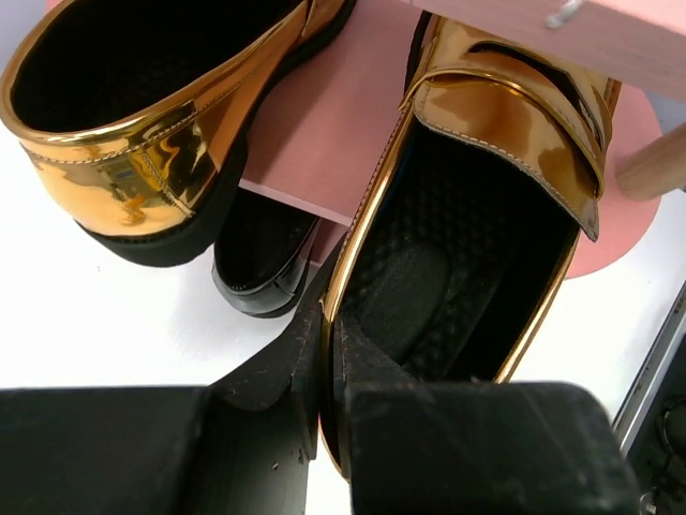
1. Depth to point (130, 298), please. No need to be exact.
Approximately 0.40 m
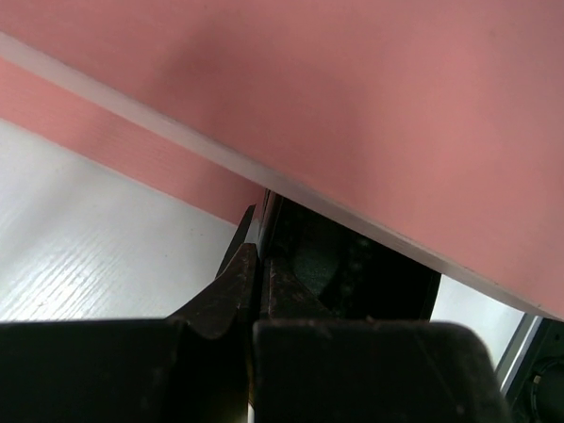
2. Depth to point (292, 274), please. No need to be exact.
Approximately 0.11 m
